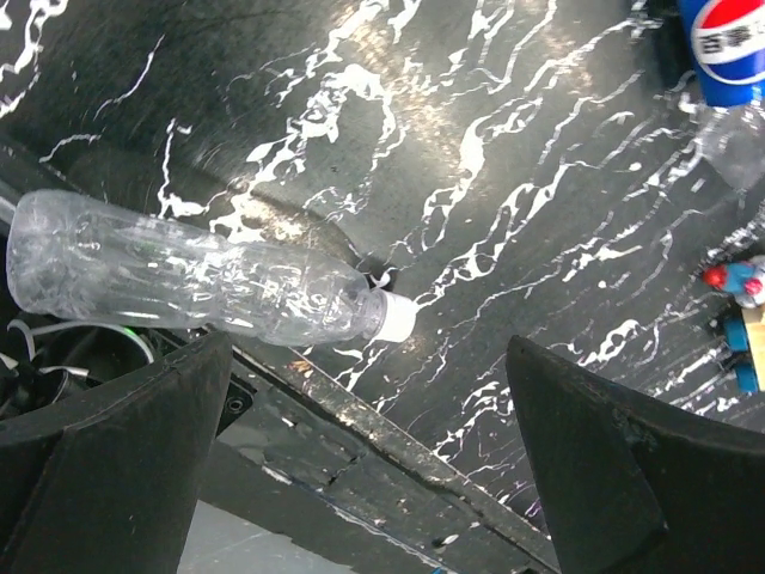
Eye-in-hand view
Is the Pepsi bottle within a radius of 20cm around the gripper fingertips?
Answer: no
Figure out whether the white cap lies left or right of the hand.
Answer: right
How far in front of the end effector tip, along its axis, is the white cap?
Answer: 8.9cm
